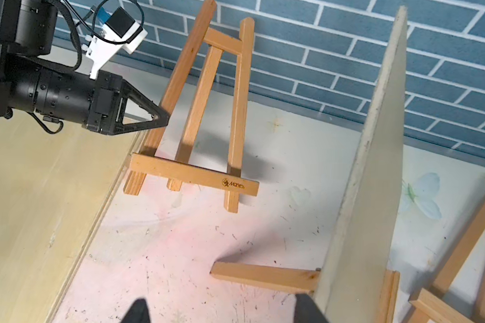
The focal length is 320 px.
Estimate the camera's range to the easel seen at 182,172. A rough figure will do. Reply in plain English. The camera sees the easel seen at 182,172 at a depth of 0.41 m.
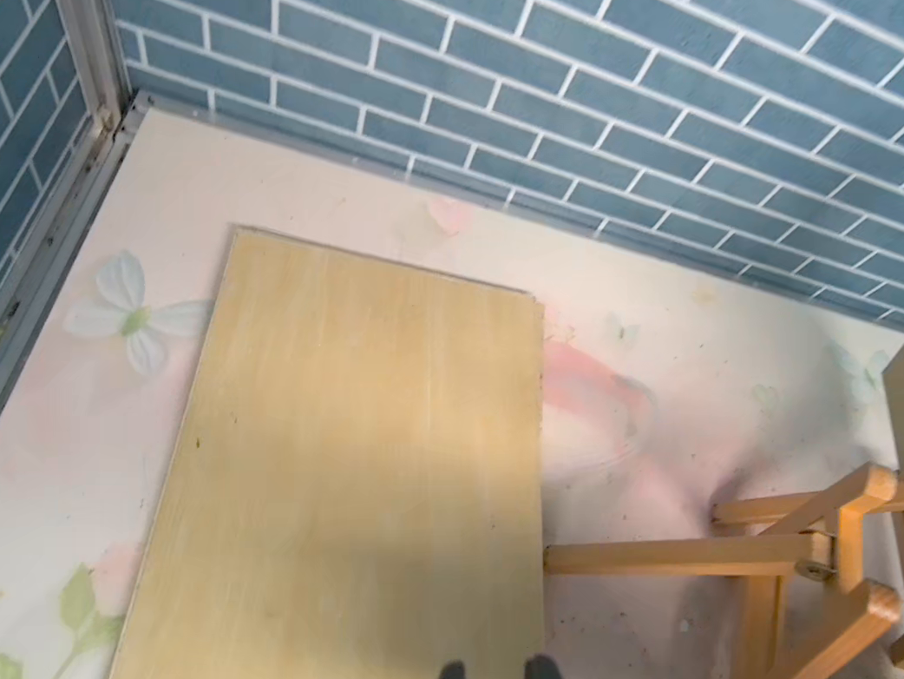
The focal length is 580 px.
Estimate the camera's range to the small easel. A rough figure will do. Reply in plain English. The camera sees the small easel at a depth of 0.35 m.
